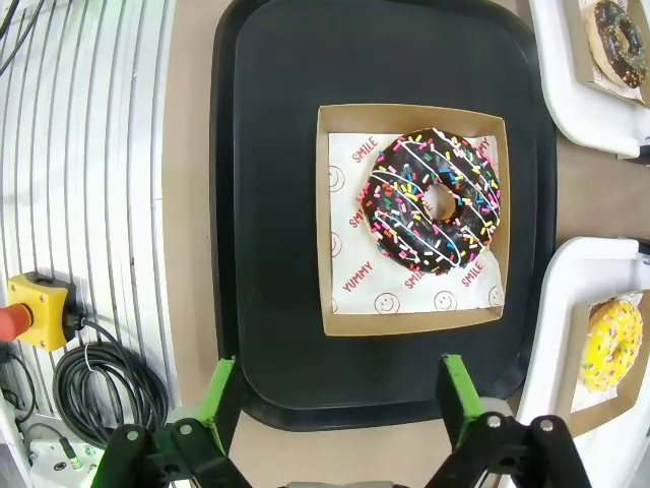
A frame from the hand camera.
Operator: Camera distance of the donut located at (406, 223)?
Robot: 22.2 cm
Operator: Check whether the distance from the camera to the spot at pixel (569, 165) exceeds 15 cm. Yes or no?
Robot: Yes
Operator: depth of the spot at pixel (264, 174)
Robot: 24.8 cm
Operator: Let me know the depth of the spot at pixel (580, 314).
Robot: 27.2 cm
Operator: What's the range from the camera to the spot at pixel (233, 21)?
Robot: 22.1 cm
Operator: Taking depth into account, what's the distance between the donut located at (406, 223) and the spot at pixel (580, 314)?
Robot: 20.2 cm
